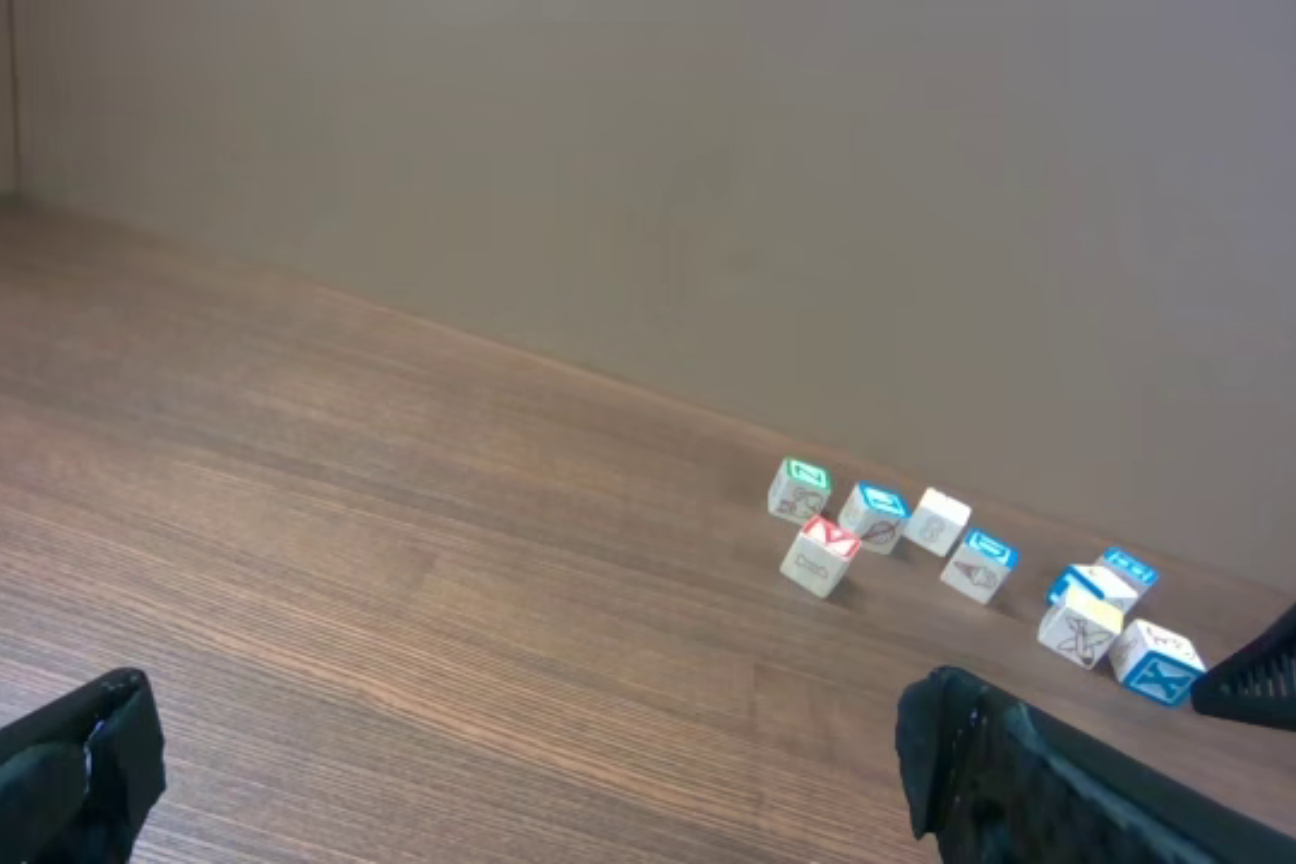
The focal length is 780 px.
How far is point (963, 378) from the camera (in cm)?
58.1
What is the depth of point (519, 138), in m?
0.566
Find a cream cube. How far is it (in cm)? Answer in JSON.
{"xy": [1083, 622], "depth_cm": 44.1}
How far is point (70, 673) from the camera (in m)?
0.276
